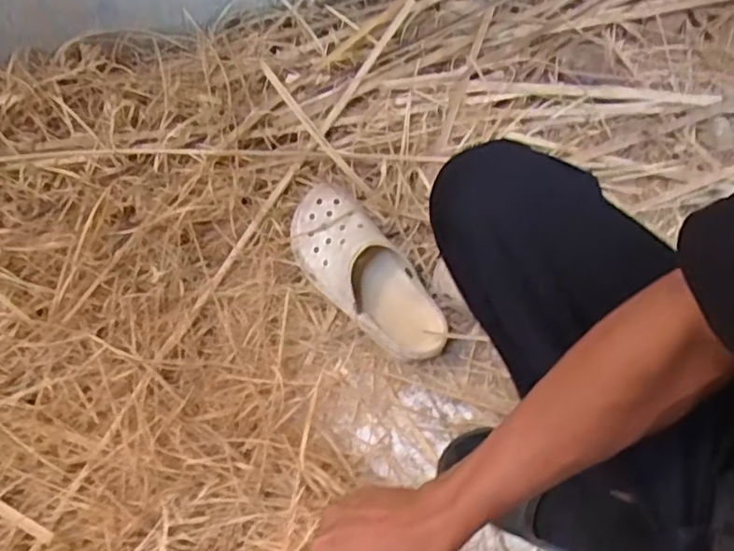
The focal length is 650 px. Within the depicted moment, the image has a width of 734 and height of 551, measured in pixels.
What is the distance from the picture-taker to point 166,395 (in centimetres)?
78.9

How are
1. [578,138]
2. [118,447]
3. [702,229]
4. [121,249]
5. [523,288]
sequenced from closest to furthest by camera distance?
[702,229] → [523,288] → [118,447] → [121,249] → [578,138]

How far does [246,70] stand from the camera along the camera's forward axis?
995mm

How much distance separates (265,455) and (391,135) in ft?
1.559

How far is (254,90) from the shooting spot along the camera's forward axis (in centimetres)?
97.6

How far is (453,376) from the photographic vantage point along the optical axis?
805 mm

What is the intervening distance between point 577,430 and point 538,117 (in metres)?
0.672

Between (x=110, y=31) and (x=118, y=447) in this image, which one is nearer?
(x=118, y=447)

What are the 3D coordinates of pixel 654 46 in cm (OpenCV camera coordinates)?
(45.2, -36.1, 102.6)

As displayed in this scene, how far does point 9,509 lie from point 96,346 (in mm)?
202

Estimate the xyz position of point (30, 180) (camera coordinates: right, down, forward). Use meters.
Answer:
(-0.454, -0.128, 0.881)

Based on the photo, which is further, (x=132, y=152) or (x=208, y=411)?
(x=132, y=152)

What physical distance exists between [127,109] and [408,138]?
40.1cm

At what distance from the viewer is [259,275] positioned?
0.863m

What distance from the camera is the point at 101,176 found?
878mm

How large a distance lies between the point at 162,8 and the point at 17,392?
584 millimetres

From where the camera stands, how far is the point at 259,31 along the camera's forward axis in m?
1.045

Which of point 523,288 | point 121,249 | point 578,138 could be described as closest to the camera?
point 523,288

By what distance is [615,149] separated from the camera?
94.4 centimetres

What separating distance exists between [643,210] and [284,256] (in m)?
0.496

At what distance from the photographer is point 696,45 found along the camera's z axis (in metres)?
1.025

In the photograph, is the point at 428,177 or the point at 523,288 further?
the point at 428,177

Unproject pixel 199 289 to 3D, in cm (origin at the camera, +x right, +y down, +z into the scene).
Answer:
(-21.9, 1.8, 85.4)
